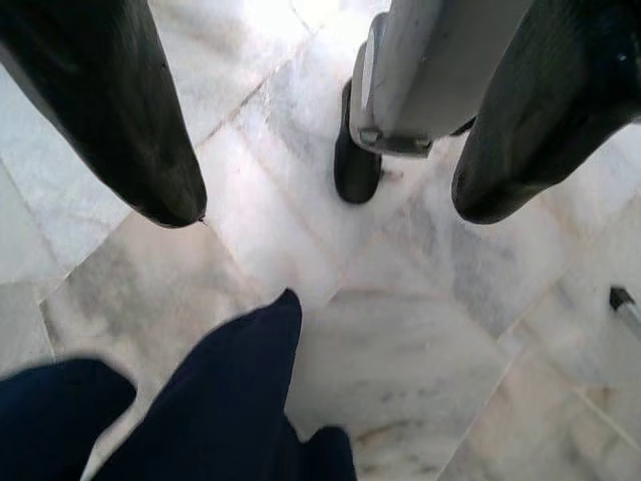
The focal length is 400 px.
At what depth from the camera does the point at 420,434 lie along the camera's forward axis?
608 mm

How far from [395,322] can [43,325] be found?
514 mm

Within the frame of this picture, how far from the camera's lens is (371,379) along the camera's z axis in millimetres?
600

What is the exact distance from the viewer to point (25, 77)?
6.0 centimetres

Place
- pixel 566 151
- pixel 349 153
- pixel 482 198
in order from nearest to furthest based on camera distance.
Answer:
pixel 566 151 < pixel 482 198 < pixel 349 153

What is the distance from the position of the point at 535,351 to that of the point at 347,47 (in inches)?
21.46

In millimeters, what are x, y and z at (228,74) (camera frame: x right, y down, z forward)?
(-130, -247, 579)

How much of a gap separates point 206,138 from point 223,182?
0.068 m

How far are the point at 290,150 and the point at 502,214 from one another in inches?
20.62

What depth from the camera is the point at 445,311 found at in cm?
60.5

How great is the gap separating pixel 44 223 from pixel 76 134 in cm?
62.1

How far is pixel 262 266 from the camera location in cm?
58.8

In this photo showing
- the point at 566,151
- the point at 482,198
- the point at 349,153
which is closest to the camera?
the point at 566,151

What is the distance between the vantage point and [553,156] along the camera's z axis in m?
0.066

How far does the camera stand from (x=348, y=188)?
567mm

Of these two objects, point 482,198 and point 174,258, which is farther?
point 174,258

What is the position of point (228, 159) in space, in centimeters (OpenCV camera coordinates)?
(-13.1, -12.4, 58.4)

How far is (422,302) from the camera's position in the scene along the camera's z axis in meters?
0.602

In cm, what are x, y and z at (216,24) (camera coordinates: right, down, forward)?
(-14.7, -31.9, 57.6)

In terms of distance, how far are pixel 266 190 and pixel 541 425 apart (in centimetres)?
56.2

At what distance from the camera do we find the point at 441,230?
601 millimetres

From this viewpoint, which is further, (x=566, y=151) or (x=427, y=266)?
(x=427, y=266)
